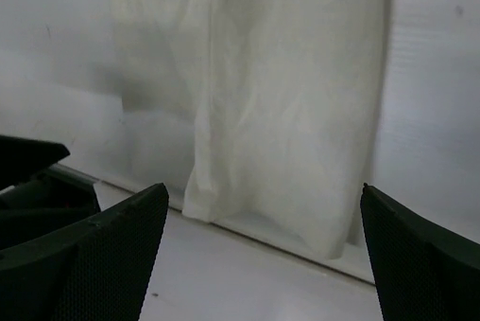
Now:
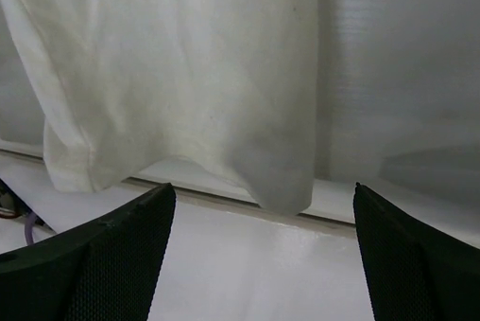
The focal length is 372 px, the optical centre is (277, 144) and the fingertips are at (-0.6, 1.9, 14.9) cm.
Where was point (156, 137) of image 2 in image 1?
[251, 196]
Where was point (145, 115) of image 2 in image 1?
[247, 181]
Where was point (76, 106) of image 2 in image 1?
[214, 167]
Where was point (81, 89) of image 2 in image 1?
[220, 158]
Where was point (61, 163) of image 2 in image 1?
[194, 199]
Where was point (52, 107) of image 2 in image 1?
[201, 165]
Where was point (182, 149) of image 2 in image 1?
[265, 207]
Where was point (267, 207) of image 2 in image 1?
[312, 254]
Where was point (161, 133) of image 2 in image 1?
[254, 194]
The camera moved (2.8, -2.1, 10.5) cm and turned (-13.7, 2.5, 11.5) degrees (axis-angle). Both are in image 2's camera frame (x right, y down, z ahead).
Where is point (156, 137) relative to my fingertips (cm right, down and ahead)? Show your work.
Match in image 1: (251, 196)
Lens distortion: small
With the camera's turn undone = (251, 196) rotated by (13.7, -2.5, -11.5) degrees = (237, 113)
Parallax in x = 237 − 156 = 81 px
Pixels from centre = 237 − 277 = -40 px
Depth = (focal length × move right − pixels from centre × move ahead) ÷ parallax = (372 × 2.8 − (-40) × 10.5) ÷ 81 = (1041.6 − (-420)) ÷ 81 = 1461.6 ÷ 81 = 18.0 cm
Right of the camera = (x − centre x) × depth ÷ focal length = (156 − 277) × 18.0 ÷ 372 = -5.9 cm
Down from the camera = (y − centre y) × depth ÷ focal length = (137 − 144) × 18.0 ÷ 372 = -0.3 cm
Offset = (right, down, depth) − fingertips = (-5.9, -0.3, 18.0) − (-0.6, 1.9, 14.9) = (-5.3, -2.2, 3.1) cm
Between the fingers? no
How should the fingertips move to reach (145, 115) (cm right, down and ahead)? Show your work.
Match in image 1: (247, 181)
Lens distortion: small
With the camera's turn undone = (247, 181) rotated by (13.7, -2.5, -11.5) degrees = (230, 99)
Parallax in x = 230 − 145 = 85 px
Pixels from centre = 230 − 277 = -47 px
Depth = (focal length × move right − pixels from centre × move ahead) ÷ parallax = (372 × 2.8 − (-47) × 10.5) ÷ 85 = (1041.6 − (-493.5)) ÷ 85 = 1535.1 ÷ 85 = 18.1 cm
Right of the camera = (x − centre x) × depth ÷ focal length = (145 − 277) × 18.1 ÷ 372 = -6.4 cm
Down from the camera = (y − centre y) × depth ÷ focal length = (115 − 144) × 18.1 ÷ 372 = -1.4 cm
Offset = (right, down, depth) − fingertips = (-6.4, -1.4, 18.1) − (-0.6, 1.9, 14.9) = (-5.8, -3.3, 3.2) cm
Between the fingers? no
